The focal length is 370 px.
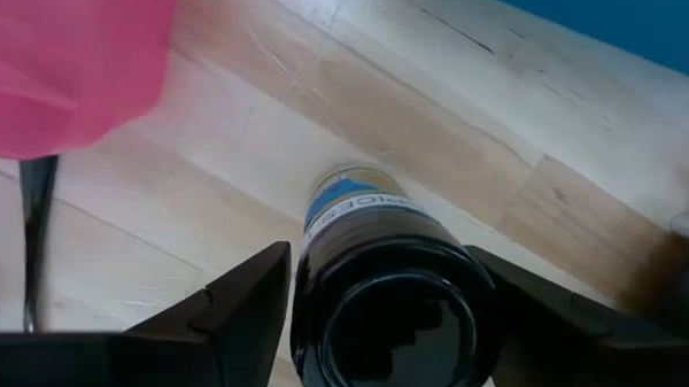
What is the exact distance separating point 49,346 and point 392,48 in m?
0.16

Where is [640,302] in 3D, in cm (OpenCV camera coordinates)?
(15.9, 5.9, 20.0)

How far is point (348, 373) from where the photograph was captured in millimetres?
75

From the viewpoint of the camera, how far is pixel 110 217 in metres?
0.17

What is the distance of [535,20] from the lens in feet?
0.54

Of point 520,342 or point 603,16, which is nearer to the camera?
point 520,342

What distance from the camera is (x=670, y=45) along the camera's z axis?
0.17 meters

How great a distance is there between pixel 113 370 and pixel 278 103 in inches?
5.62

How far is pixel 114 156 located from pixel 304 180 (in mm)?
86

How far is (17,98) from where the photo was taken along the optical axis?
0.517 ft

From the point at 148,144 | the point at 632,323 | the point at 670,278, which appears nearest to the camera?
the point at 632,323

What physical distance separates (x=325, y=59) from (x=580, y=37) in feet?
0.38

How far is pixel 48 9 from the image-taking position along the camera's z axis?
151 mm

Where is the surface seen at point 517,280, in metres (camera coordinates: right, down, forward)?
(0.037, 0.019, 0.079)

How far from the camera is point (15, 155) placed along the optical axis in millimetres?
101

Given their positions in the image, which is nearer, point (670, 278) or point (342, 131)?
point (342, 131)

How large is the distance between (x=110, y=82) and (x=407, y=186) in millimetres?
138

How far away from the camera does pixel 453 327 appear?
7.6 cm

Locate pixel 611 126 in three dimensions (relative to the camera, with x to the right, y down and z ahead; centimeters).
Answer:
(12.7, -3.2, 17.8)

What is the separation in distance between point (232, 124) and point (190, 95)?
21 mm

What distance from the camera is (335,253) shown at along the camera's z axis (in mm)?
78

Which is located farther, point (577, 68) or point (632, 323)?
point (577, 68)

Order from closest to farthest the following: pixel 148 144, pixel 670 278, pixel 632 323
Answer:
pixel 632 323 < pixel 148 144 < pixel 670 278
